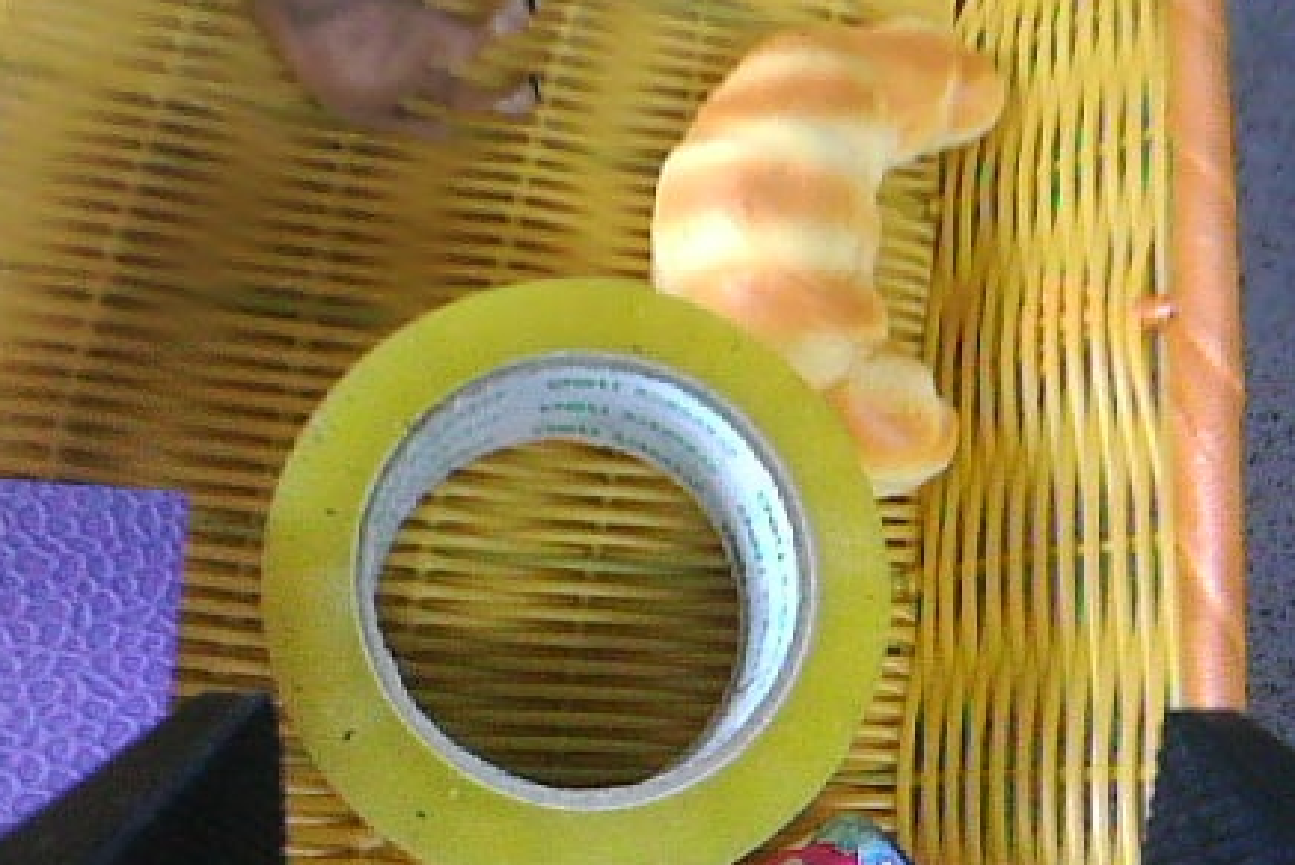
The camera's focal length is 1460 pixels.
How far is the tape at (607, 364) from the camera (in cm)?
25.9
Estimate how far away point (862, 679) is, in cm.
26.4
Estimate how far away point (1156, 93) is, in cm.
31.6
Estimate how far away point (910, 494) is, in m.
0.331
